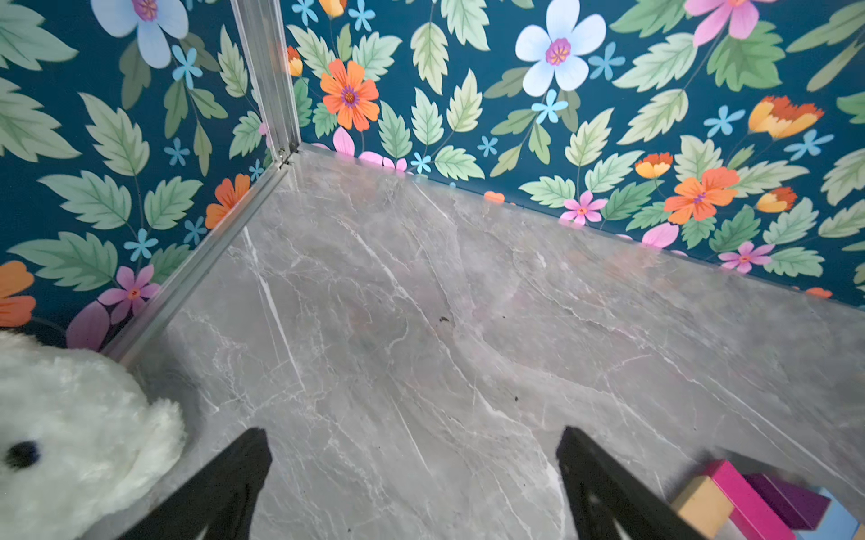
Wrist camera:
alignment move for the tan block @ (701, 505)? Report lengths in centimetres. Right: 23.7 centimetres and down: 19.1 centimetres.
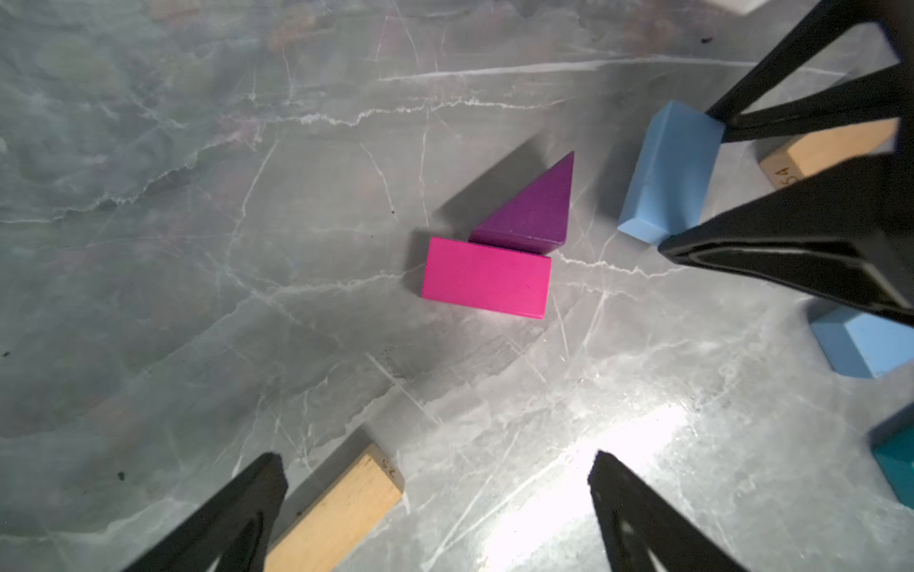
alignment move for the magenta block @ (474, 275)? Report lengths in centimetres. Right: 1.4 centimetres and up: 2.4 centimetres.
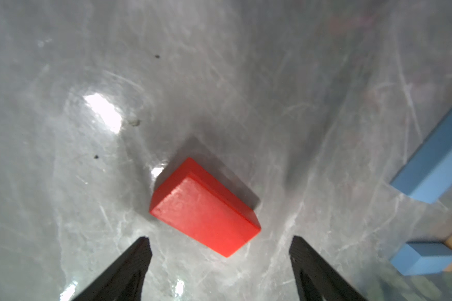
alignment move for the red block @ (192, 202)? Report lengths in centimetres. Left: 1.6 centimetres and up: 2.5 centimetres.
